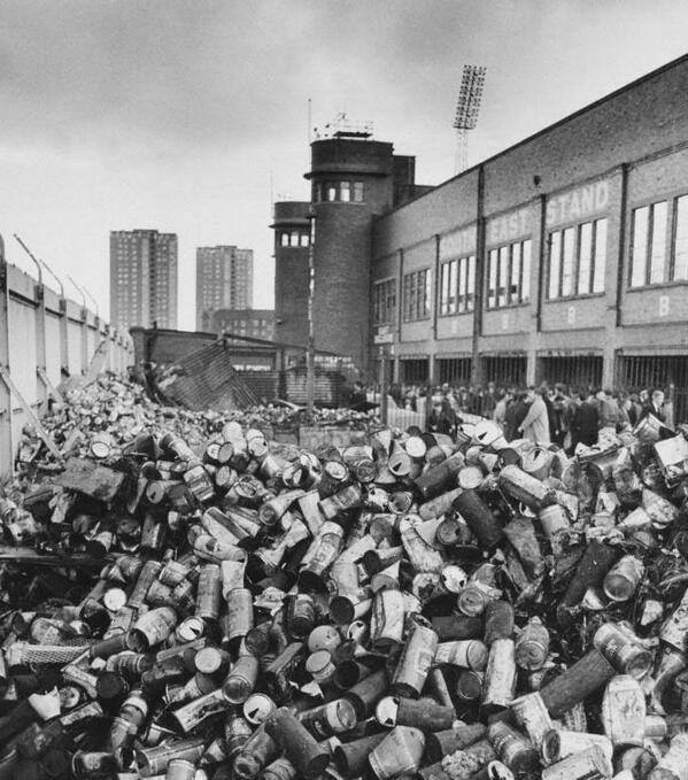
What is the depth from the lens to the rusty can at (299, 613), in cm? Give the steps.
Edge pixels: (301, 593), (301, 637)
Real size across the line of sight ~ 25.1 cm
Apparent size = 637 - 593 = 44 px
Focal length ~ 740 px
Distance = focal length * real size / apparent size = 740 * 25.1 / 44 = 422.1 cm
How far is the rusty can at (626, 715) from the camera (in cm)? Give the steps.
Edge pixels: (621, 675), (621, 746)
Real size across the line of sight ~ 32.8 cm
Apparent size = 746 - 675 = 71 px
Distance = focal length * real size / apparent size = 740 * 32.8 / 71 = 341.9 cm
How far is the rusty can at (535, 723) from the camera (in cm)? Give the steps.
Edge pixels: (518, 697), (543, 744)
Real size across the line of sight ~ 24.7 cm
Apparent size = sqrt((543 - 518)**2 + (744 - 697)**2) = 53 px
Distance = focal length * real size / apparent size = 740 * 24.7 / 53 = 344.9 cm
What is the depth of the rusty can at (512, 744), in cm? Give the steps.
Edge pixels: (489, 726), (534, 768)
Real size across the line of sight ~ 27.6 cm
Apparent size = sqrt((534 - 489)**2 + (768 - 726)**2) = 62 px
Distance = focal length * real size / apparent size = 740 * 27.6 / 62 = 329.4 cm
